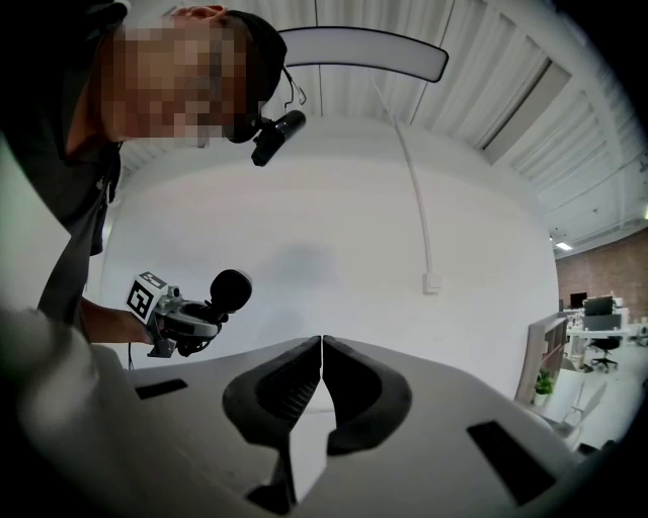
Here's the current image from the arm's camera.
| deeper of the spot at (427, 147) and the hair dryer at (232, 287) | the spot at (427, 147) |
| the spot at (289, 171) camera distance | 0.73 meters |
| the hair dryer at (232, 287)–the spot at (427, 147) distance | 1.27 meters |
